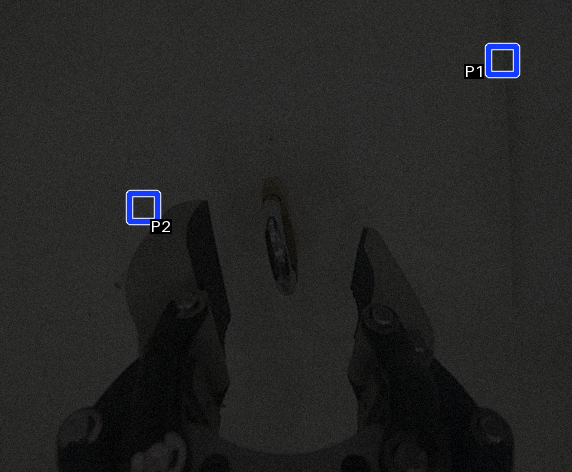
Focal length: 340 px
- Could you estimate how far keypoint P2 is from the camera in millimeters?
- From where the picture was taken, keypoint P2 is about 172 mm away.
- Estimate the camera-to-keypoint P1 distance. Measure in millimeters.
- Along the camera's viewing axis, keypoint P1 is 152 mm out.
